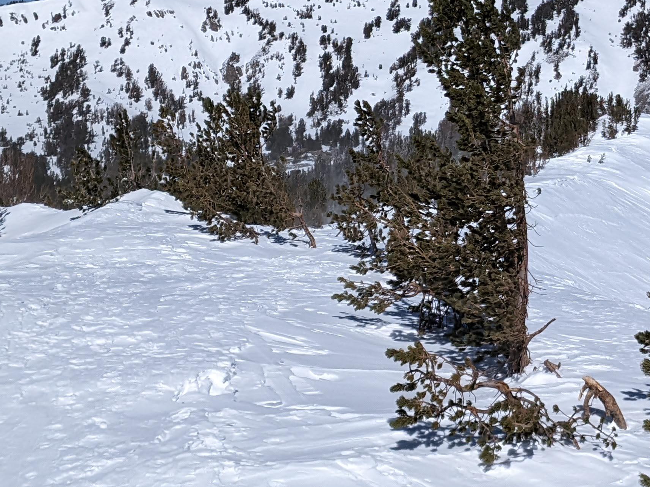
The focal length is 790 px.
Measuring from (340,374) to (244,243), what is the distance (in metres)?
7.75

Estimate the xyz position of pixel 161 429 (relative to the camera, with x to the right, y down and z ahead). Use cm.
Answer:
(-126, 145, 684)

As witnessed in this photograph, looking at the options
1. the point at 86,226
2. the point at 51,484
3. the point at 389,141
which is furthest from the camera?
the point at 389,141

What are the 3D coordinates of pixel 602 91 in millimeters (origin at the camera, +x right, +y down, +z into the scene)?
(25729, -13982, 69556)

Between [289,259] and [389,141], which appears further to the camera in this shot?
[389,141]

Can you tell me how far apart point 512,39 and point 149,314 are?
549 cm

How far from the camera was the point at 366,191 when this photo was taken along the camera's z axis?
36.4 metres

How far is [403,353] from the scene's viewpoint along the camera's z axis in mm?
6337

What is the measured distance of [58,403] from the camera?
7.41 m

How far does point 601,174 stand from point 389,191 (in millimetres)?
10389

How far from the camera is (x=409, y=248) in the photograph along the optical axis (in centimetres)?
883

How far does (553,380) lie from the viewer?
317 inches

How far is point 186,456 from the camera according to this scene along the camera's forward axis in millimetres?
6283

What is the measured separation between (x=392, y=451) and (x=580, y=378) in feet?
8.66

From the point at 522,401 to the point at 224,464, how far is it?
230 cm

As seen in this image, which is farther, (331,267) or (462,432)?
(331,267)

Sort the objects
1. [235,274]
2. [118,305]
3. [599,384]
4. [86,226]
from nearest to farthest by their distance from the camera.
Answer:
1. [599,384]
2. [118,305]
3. [235,274]
4. [86,226]

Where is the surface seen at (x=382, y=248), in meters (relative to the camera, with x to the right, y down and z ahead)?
(1.01, 0.07, 13.59)

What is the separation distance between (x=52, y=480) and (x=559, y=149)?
2289 centimetres

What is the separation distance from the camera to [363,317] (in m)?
10.6

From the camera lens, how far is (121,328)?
962 centimetres

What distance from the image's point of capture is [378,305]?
10.0 meters

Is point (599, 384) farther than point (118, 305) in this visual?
No
